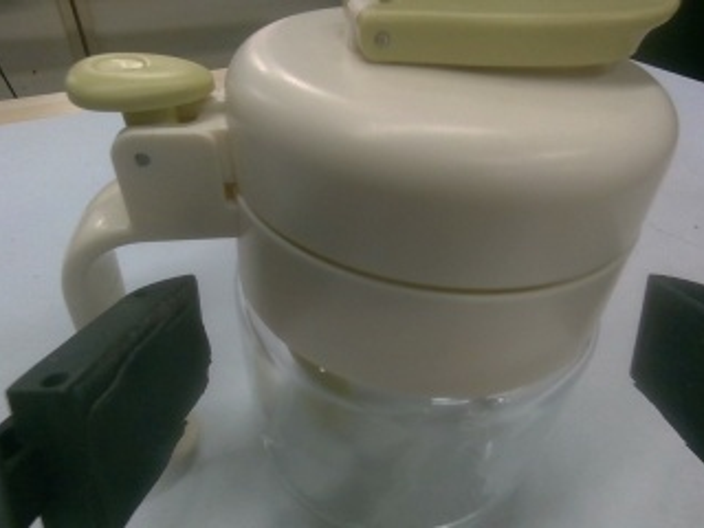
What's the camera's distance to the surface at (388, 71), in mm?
72mm

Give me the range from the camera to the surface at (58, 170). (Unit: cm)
26.4cm

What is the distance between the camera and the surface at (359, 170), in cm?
6.2cm

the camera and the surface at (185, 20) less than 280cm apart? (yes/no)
Yes

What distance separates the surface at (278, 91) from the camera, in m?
0.070m

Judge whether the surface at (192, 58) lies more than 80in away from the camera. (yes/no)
No

